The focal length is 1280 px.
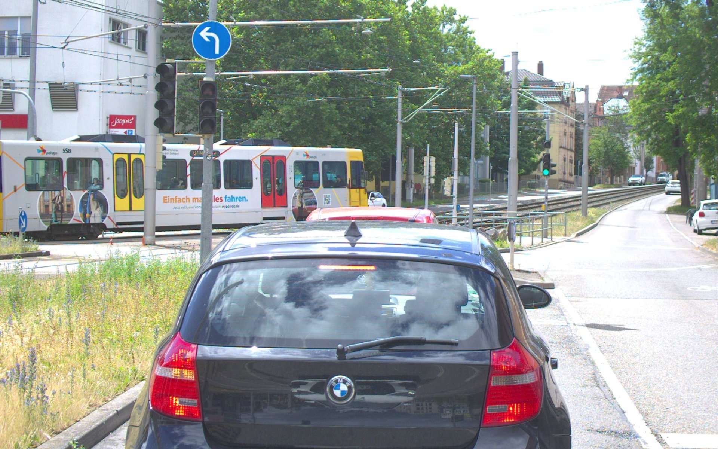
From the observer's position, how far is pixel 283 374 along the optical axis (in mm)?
4664

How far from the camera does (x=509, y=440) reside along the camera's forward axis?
4447 mm

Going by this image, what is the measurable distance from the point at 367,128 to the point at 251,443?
71761mm

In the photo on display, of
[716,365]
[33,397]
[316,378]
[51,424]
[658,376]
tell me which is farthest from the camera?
[716,365]

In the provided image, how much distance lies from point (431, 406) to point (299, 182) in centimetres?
4752

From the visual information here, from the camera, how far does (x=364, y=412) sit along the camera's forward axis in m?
4.35

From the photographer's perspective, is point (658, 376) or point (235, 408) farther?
point (658, 376)

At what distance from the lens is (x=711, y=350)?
13.7 metres

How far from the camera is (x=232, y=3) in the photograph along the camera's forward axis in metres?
76.1

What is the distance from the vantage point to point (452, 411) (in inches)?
172

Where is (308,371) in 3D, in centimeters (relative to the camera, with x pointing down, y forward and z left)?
(51, 438, 17)

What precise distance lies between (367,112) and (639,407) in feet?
215

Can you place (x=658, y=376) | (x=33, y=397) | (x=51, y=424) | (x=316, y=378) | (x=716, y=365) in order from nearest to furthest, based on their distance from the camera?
(x=316, y=378), (x=51, y=424), (x=33, y=397), (x=658, y=376), (x=716, y=365)

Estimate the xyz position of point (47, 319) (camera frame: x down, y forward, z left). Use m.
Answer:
(1.06, 13.75, 3.32)

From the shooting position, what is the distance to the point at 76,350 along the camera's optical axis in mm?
10771

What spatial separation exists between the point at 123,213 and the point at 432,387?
4166cm

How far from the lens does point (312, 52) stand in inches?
2845

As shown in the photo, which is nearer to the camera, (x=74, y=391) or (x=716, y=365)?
(x=74, y=391)

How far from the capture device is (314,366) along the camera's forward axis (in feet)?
14.1

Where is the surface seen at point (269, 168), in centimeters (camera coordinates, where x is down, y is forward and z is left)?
(-202, 5054, 344)

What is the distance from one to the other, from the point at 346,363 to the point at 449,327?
783 millimetres

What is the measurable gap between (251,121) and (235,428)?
72.5 metres

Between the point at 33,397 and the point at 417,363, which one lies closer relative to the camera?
the point at 417,363
